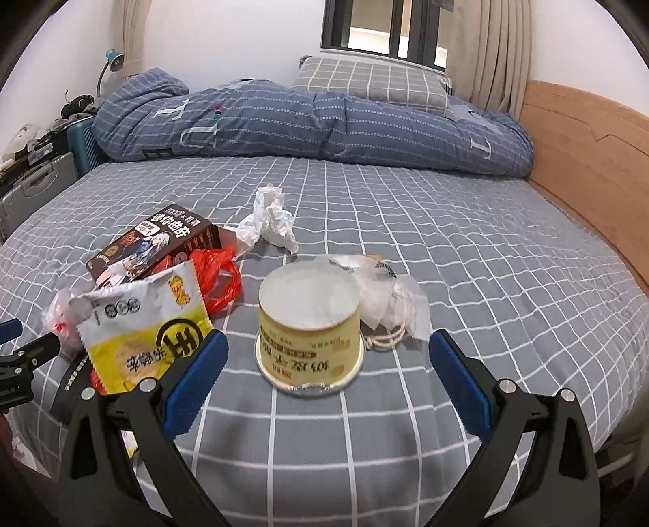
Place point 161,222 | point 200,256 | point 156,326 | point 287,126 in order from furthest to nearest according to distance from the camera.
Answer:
1. point 287,126
2. point 161,222
3. point 200,256
4. point 156,326

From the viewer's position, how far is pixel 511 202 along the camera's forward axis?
65.3cm

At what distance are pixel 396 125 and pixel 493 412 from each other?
0.773 metres

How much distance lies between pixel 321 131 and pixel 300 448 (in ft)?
2.373

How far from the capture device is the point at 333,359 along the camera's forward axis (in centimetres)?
14.8

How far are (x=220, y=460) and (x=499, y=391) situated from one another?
155mm

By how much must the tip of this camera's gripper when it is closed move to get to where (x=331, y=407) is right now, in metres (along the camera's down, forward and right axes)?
(0.063, 0.024, -0.001)

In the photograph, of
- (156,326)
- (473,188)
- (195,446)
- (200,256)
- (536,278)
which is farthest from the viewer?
(473,188)

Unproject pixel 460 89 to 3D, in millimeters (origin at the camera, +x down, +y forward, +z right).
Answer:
(-864, 889, 644)

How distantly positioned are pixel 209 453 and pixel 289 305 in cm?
11.4

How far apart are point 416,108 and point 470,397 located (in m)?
0.907

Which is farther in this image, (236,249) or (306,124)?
(306,124)

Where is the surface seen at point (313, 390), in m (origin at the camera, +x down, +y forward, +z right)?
(0.086, 0.155, -0.012)

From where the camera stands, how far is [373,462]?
0.119 metres

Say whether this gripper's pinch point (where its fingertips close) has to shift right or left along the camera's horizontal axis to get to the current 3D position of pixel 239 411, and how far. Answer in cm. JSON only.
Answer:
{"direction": "left", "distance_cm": 6.4}

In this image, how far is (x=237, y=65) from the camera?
33.07 inches

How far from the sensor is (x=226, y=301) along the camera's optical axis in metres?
0.209

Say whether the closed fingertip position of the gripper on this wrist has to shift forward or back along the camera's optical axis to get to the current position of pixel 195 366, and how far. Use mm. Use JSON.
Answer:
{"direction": "back", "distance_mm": 51}

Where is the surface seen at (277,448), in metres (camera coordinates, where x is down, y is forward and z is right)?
(0.115, 0.124, -0.033)

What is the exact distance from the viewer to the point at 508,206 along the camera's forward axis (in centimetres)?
60.0

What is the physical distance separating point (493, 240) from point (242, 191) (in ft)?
1.623

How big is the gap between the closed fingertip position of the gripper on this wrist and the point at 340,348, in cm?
2.4

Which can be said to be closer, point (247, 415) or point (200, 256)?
point (247, 415)

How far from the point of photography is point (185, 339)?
0.163m

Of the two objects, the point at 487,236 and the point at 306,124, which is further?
the point at 306,124

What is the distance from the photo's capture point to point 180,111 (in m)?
0.606

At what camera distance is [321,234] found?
0.341 m
